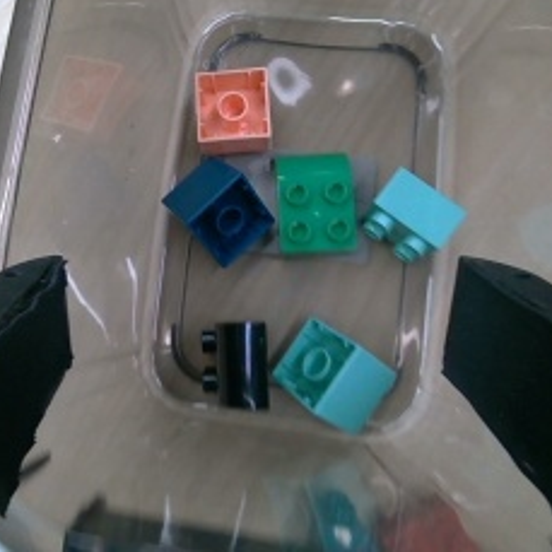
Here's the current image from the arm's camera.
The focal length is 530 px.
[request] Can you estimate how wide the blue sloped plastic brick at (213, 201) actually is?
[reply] roughly 4.0 cm
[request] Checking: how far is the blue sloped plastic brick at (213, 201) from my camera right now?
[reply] roughly 21.9 cm
